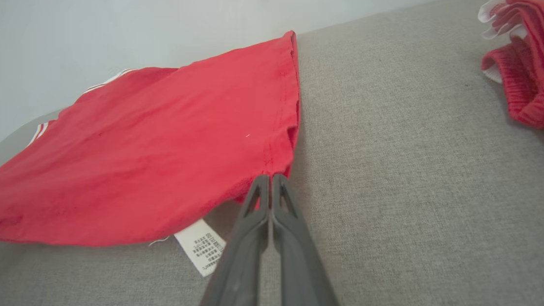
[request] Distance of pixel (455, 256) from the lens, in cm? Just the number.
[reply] 11.7
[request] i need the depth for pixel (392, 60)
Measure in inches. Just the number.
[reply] 9.3
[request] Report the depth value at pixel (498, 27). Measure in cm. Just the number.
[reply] 16.5
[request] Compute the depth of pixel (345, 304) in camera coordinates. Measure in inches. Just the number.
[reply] 4.8
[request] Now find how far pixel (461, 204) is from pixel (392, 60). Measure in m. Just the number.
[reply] 0.160
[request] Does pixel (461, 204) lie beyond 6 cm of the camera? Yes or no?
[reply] yes
